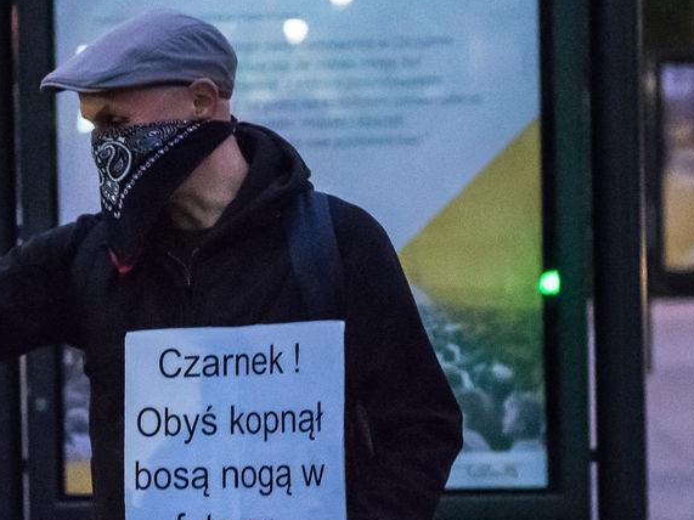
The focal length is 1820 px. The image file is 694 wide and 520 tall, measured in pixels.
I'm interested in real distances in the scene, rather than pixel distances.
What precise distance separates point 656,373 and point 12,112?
43.7 feet

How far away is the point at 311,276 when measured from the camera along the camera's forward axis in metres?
2.72

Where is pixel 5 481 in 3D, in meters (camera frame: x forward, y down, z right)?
(3.97, 0.49, -0.75)

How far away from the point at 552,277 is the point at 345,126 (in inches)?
22.2

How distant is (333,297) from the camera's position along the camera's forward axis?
2729 mm

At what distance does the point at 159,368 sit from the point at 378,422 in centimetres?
34

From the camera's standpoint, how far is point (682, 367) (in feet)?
57.4

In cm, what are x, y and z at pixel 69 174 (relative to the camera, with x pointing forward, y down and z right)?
(406, -19, -62)

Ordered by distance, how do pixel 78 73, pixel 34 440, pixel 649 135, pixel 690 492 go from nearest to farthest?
pixel 78 73, pixel 34 440, pixel 690 492, pixel 649 135

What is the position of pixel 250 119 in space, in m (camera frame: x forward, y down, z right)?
(4.04, -0.31, -0.21)

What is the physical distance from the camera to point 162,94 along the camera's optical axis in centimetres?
274

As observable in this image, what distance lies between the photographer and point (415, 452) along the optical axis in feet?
8.97

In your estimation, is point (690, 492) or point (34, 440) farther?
point (690, 492)

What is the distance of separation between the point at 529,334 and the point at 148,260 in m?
1.49

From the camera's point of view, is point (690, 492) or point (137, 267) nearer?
point (137, 267)

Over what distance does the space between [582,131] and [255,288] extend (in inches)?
58.7

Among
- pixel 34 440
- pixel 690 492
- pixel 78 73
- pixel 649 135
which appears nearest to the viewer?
pixel 78 73

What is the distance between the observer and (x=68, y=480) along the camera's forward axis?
4086 millimetres

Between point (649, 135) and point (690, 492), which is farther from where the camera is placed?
point (649, 135)

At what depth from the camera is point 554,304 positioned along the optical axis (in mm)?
4053

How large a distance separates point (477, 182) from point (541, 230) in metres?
0.18

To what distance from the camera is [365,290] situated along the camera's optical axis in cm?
275

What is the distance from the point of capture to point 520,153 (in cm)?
407
